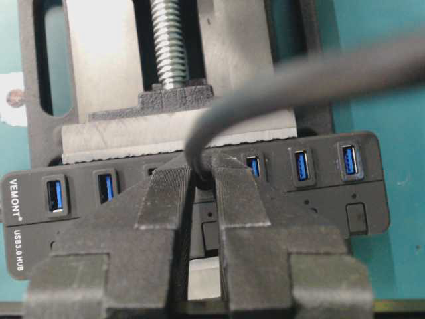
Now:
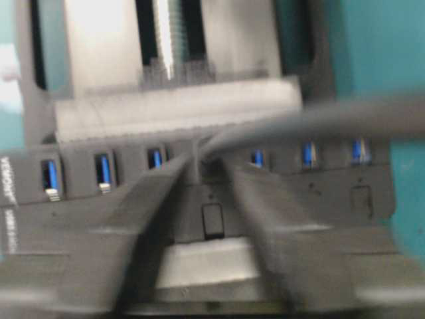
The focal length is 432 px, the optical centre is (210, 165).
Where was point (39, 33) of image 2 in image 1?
[46, 62]
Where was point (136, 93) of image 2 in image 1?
[138, 116]
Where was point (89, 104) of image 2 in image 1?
[93, 127]
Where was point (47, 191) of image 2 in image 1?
[53, 211]
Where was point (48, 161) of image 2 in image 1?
[54, 183]
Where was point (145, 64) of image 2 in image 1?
[146, 90]
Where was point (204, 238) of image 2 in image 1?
[204, 255]
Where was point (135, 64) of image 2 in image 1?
[137, 91]
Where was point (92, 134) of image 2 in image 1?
[96, 156]
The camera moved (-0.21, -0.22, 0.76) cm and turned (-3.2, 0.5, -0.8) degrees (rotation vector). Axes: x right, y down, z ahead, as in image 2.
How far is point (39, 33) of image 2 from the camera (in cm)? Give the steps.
In image 1: (46, 62)
Lens distortion: small
Corrected for the turn = (46, 62) rotated by (3.2, -0.5, 0.8) degrees = (41, 33)
Parallax in x = 41 - 39 = 2 px, too small to triangulate
Estimated depth: about 22.9 cm
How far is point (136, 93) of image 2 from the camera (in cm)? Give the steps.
In image 1: (138, 116)
Lens distortion: small
Corrected for the turn = (138, 116) rotated by (3.2, -0.5, 0.8) degrees = (134, 90)
Parallax in y = 90 - 93 = -3 px, too small to triangulate
Estimated depth: about 17.7 cm
